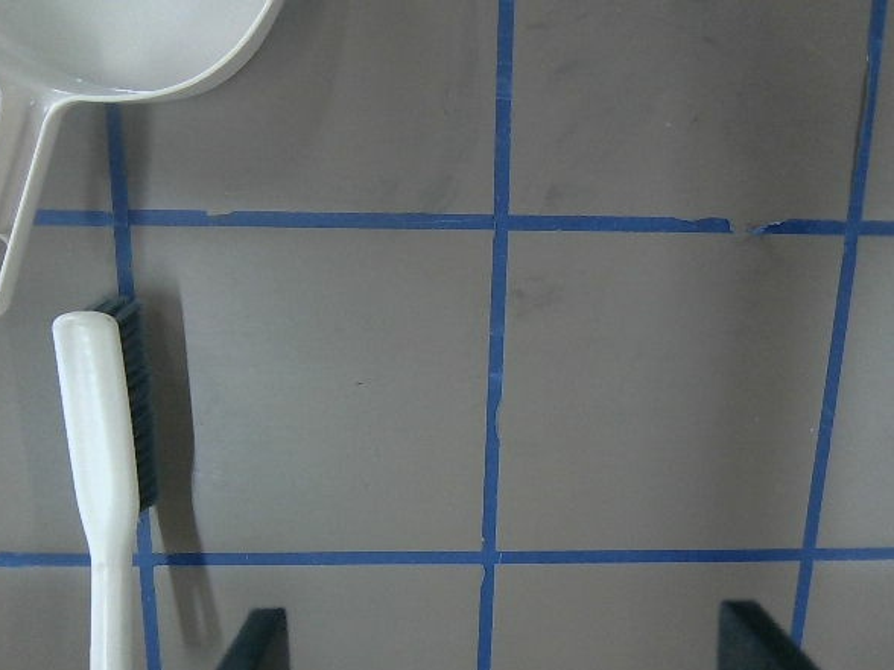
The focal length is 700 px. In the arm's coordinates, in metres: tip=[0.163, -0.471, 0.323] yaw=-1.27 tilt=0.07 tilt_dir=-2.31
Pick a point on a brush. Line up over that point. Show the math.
Brush: pixel (104, 376)
Where the gripper would land: (449, 378)
Error right in the picture ≈ -0.207 m
Error up in the picture ≈ 0.015 m
Picture right, in the arm's axes = (cos(yaw), sin(yaw)) = (cos(-1.27), sin(-1.27)) = (0.296, -0.955)
Picture up, in the arm's axes = (-sin(yaw), cos(yaw)) = (0.955, 0.296)
Move = error right · picture right + error up · picture up = -0.207 · (0.296, -0.955) + 0.015 · (0.955, 0.296) = (-0.047, 0.202) m
Target = tip + move = (0.163, -0.471) + (-0.047, 0.202) = (0.116, -0.269) m
Length of the move = √((-0.047)² + 0.202²) = 0.207 m
Lined up before moving (within 0.02 m)? 0.207 ≥ 0.02, so no
